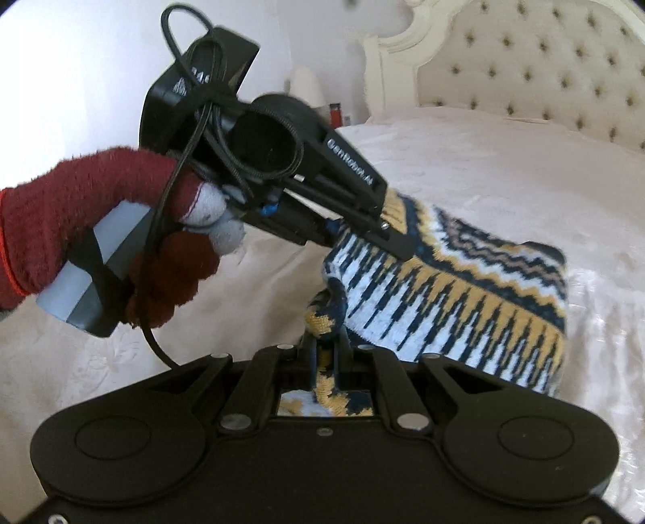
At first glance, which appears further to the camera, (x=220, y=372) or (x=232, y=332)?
(x=232, y=332)

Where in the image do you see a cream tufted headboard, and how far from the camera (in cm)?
(544, 60), 70.4 cm

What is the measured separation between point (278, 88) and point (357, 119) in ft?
1.566

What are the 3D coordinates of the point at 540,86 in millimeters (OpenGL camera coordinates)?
(808, 686, -773)

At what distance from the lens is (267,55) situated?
130.0 centimetres

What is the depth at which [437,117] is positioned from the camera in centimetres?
95.4

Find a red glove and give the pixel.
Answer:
(81, 210)

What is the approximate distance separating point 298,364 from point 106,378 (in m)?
0.231

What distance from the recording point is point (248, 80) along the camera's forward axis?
4.237 ft

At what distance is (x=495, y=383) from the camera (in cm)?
6.7

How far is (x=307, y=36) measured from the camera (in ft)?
4.214

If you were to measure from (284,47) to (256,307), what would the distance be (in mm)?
1681

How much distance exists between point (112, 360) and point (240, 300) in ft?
0.475

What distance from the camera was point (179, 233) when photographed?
0.125 metres

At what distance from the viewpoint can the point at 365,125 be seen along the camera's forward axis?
39.68 inches

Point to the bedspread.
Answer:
[483,169]

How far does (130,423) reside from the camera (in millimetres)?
47

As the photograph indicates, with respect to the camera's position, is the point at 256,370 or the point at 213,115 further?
the point at 213,115

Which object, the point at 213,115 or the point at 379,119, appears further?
the point at 379,119

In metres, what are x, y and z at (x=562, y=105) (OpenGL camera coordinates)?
(0.887, 0.610, -0.749)

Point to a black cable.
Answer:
[154,231]
